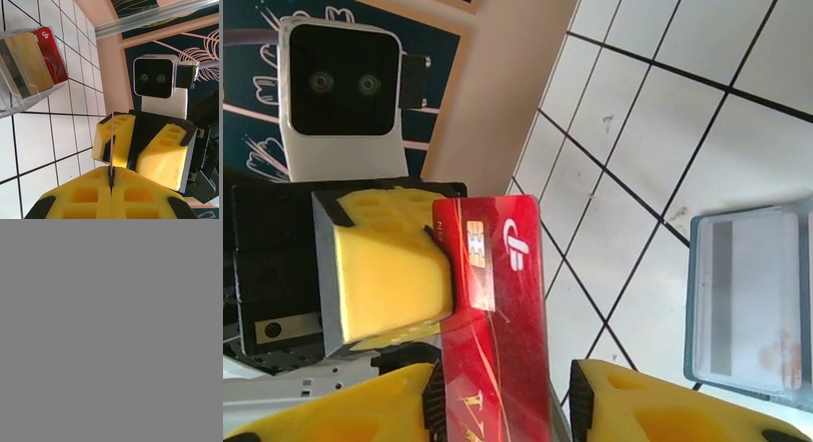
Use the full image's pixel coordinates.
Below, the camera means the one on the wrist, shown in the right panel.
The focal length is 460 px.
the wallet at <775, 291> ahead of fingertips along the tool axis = 0.124 m
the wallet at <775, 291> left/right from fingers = 0.141 m right
